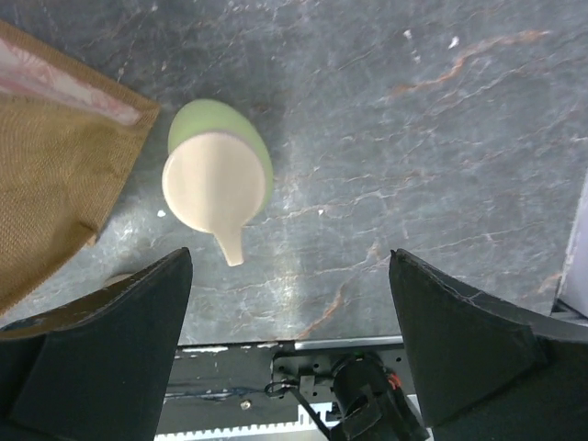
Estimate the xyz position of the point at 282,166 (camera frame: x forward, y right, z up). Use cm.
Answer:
(35.1, -1.1, 5.4)

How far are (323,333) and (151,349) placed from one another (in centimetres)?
32.8

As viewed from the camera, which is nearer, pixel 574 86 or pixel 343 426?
pixel 343 426

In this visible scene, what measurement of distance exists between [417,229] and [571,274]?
260mm

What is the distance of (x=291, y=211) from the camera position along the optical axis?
365mm

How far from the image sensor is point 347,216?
37.5cm

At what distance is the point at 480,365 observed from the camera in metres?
0.079

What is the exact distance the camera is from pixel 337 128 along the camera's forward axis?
1.139ft

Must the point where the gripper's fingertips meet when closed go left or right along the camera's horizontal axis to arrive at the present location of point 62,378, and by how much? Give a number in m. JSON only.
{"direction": "left", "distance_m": 0.041}

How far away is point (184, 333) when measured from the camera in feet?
1.277

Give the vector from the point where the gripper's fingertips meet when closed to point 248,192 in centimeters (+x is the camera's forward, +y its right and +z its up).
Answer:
(2.1, -2.0, 3.1)

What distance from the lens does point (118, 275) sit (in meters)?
0.360

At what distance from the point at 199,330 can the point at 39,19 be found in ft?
1.043

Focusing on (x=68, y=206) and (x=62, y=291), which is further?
(x=62, y=291)

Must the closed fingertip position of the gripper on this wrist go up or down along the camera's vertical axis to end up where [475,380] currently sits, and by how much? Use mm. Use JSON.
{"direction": "down", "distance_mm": 19}

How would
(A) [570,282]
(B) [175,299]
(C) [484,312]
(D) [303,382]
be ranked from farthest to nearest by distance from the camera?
(A) [570,282] → (D) [303,382] → (B) [175,299] → (C) [484,312]

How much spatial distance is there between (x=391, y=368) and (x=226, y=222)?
0.342 metres

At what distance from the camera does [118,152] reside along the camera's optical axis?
31.6 cm

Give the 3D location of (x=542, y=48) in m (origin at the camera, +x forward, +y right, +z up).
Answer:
(0.352, 0.247, 0.172)

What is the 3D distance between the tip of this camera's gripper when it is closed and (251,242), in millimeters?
223

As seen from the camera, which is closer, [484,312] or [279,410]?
[484,312]

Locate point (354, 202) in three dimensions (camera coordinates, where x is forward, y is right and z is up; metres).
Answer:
(0.372, 0.062, 0.020)

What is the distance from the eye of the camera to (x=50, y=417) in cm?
6.6

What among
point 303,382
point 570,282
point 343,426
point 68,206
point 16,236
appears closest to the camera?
point 16,236

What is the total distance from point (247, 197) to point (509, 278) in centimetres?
38.8

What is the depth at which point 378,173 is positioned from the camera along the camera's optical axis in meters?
0.366

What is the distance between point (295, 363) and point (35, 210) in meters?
0.295
